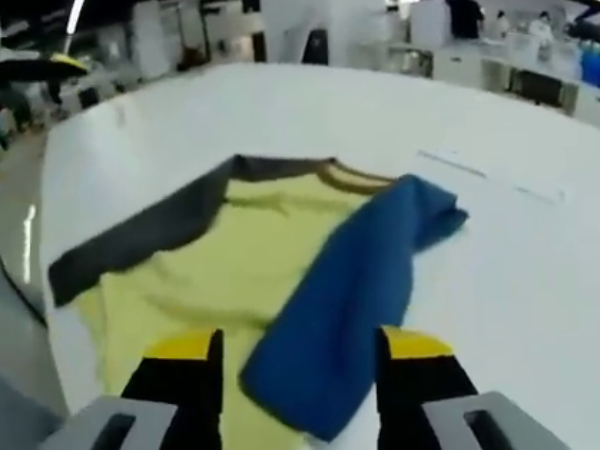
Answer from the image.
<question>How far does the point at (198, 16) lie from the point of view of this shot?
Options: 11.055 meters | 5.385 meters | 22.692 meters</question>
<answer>5.385 meters</answer>
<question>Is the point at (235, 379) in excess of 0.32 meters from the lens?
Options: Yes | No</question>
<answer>No</answer>
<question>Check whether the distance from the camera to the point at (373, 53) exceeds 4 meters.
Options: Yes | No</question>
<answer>No</answer>
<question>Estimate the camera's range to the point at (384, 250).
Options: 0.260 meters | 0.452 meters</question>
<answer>0.260 meters</answer>
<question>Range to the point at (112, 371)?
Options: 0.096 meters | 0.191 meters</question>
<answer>0.191 meters</answer>
